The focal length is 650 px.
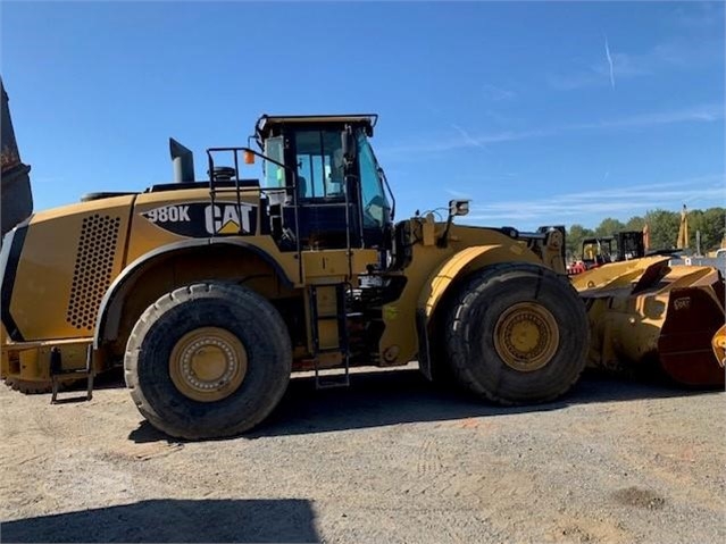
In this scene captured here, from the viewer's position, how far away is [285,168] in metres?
6.41

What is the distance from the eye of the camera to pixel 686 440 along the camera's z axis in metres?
4.87

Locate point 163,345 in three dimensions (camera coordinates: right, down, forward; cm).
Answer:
(-167, 62, 546)

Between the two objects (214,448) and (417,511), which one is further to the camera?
(214,448)

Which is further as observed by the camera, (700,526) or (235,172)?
(235,172)

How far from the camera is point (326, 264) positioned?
20.1 ft

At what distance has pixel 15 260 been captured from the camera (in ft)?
19.2

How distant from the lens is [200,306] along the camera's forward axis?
555cm

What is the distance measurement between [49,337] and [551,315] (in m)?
4.66

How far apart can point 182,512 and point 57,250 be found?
309 centimetres

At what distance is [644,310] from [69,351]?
5538 mm

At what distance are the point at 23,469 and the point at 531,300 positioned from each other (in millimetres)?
4555

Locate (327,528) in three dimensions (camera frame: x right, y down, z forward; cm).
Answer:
(-19, 141, 360)

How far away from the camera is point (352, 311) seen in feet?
22.0

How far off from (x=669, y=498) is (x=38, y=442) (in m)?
4.99

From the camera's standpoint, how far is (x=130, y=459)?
198 inches

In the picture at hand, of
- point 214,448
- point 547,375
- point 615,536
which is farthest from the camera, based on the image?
point 547,375

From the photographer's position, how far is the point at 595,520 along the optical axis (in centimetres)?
358

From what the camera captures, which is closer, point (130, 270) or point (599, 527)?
point (599, 527)

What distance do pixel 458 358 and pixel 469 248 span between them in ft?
4.11

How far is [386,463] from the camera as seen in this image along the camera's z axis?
4.62 metres

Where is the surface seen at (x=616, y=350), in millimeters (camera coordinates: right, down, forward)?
(2738, 847, 7059)

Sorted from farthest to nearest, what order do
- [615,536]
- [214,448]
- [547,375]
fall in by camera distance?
[547,375] → [214,448] → [615,536]
